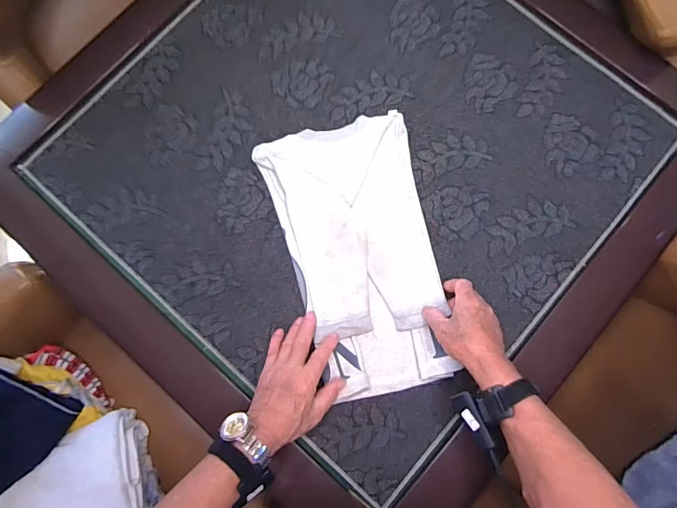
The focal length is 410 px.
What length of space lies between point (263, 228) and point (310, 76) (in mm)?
277

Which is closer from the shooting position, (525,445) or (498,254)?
(525,445)

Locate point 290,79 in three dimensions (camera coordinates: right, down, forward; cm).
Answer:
(-8.3, -29.9, 70.2)

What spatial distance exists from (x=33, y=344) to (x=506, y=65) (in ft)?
3.400

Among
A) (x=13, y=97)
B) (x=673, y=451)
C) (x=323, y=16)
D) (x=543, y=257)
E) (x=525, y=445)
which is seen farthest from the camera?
(x=13, y=97)

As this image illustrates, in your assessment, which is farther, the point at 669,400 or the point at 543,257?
the point at 669,400

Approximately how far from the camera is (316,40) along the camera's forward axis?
71.3 cm

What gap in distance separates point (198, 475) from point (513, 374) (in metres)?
0.375

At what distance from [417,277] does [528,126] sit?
323 millimetres

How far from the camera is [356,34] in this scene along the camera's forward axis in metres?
0.712

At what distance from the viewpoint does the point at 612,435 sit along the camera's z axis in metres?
0.779

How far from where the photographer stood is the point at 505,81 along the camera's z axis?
697 mm

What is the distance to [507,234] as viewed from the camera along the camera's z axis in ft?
2.139

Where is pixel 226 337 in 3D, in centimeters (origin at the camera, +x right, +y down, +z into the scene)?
(-17.3, 12.9, 63.3)

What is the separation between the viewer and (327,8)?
0.720 m

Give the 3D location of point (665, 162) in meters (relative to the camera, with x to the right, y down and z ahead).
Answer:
(0.532, -0.149, 0.669)

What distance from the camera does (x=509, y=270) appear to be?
643 millimetres

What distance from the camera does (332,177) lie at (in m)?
0.646

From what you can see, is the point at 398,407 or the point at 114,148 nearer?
the point at 398,407

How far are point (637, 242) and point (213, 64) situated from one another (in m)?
0.752

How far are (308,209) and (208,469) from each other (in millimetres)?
366

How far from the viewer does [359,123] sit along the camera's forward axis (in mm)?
680

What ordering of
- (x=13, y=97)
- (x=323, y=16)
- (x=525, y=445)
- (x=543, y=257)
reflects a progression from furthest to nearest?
(x=13, y=97) > (x=323, y=16) > (x=543, y=257) > (x=525, y=445)
